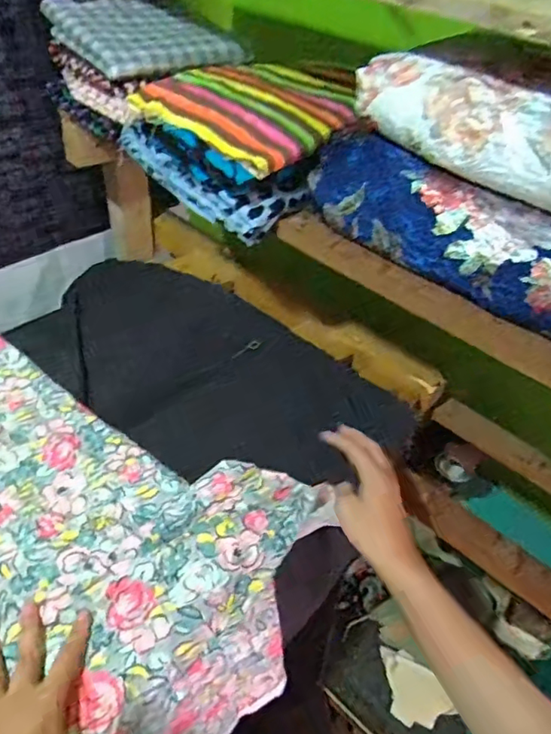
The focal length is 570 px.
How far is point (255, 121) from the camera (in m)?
0.600
